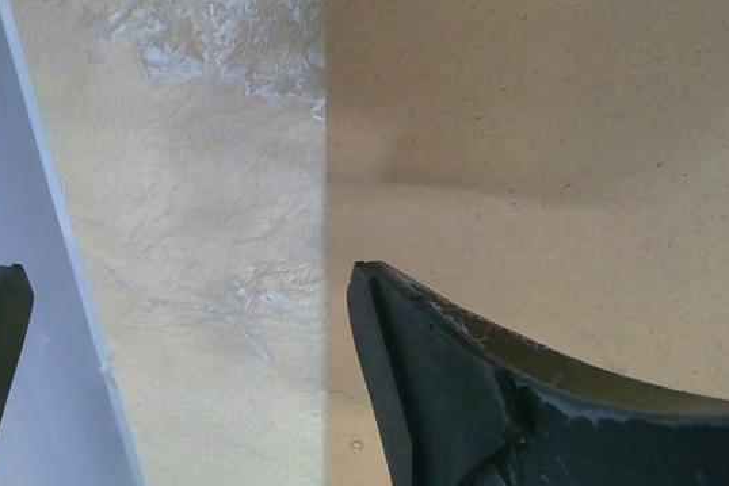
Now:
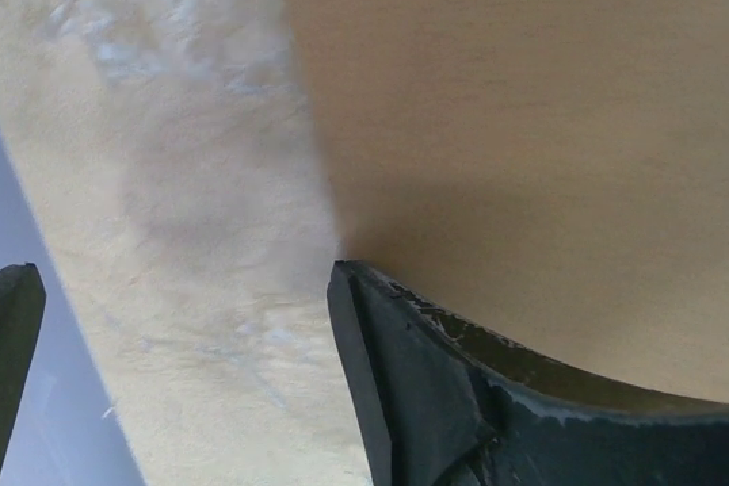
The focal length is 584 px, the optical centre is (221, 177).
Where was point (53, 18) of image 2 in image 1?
[109, 21]
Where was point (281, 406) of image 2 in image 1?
[265, 359]
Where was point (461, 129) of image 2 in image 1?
[436, 139]
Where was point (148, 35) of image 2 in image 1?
[192, 45]
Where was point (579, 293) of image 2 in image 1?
[511, 268]
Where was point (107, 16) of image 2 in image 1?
[158, 26]
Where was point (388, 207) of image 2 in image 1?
[374, 196]
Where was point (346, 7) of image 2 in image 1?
[359, 41]
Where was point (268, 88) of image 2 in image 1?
[289, 96]
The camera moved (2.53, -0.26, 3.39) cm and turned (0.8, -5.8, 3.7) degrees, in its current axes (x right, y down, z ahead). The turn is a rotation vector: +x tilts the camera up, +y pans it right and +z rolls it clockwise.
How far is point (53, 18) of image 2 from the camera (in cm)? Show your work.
In image 1: (109, 21)
Lens distortion: small
Corrected for the turn = (109, 21) rotated by (-0.8, 5.8, -3.7) degrees = (160, 37)
Shift in x = 160 - 53 = 107 px
Pixels from centre = 160 - 221 = -61 px
Depth = (focal length * move right - pixels from centre * move ahead) / shift = (584 * 2.53 - (-61) * 3.39) / 107 = (1477.52 - (-206.79)) / 107 = 1684.31 / 107 = 15.7 cm
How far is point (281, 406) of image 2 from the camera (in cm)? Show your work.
In image 1: (265, 359)
Lens distortion: small
Corrected for the turn = (265, 359) rotated by (-0.8, 5.8, -3.7) degrees = (338, 365)
Shift in x = 338 - 281 = 57 px
Pixels from centre = 338 - 221 = 117 px
Depth = (focal length * move right - pixels from centre * move ahead) / shift = (584 * 2.53 - 117 * 3.39) / 57 = (1477.52 - 396.63) / 57 = 1080.89 / 57 = 19.0 cm
